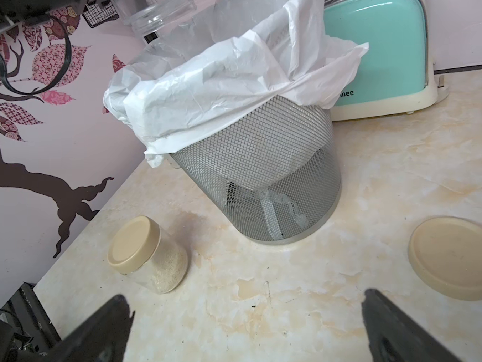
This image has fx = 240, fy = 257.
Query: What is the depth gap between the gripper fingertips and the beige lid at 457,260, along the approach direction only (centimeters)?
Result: 13.5 cm
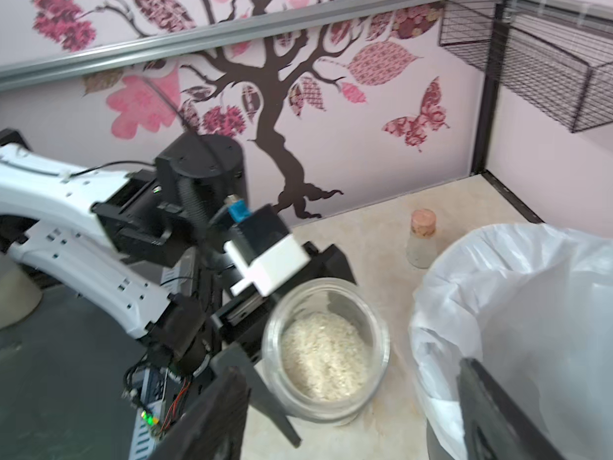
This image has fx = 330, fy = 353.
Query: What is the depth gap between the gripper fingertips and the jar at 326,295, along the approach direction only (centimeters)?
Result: 10.6 cm
